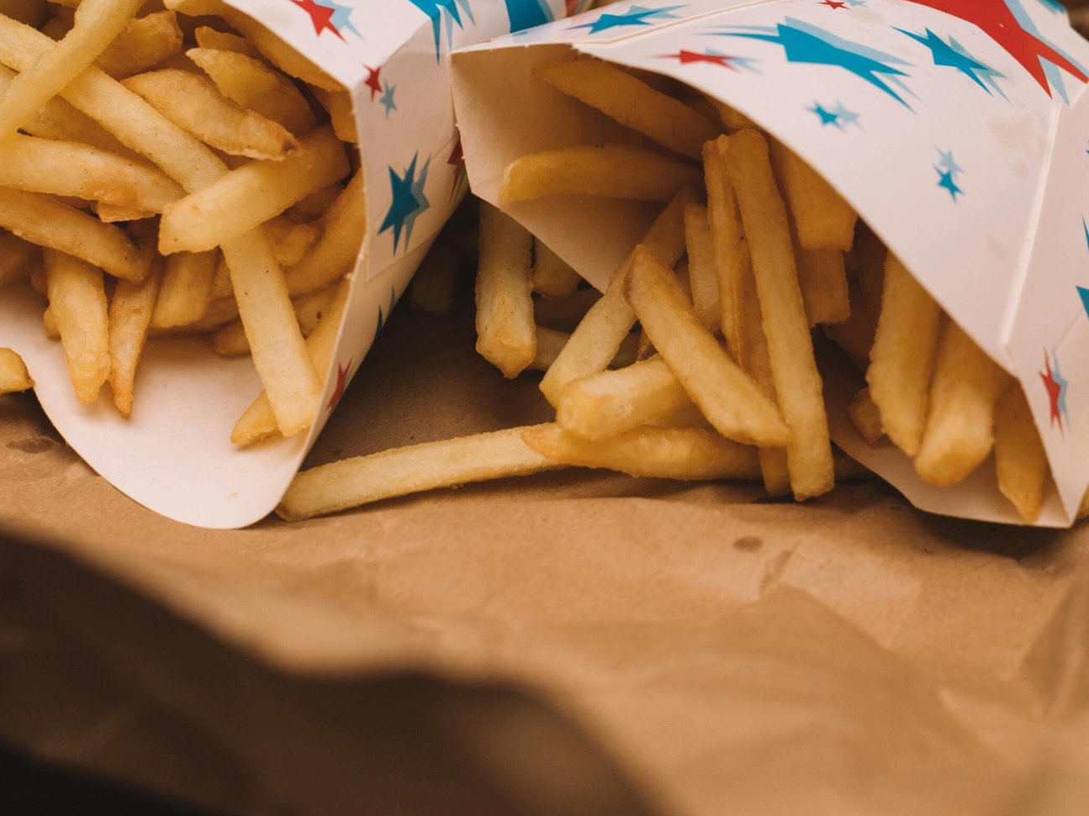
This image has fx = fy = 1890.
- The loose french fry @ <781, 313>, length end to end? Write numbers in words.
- Seven centimetres
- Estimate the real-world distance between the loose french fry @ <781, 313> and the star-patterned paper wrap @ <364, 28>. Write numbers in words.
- Nine centimetres
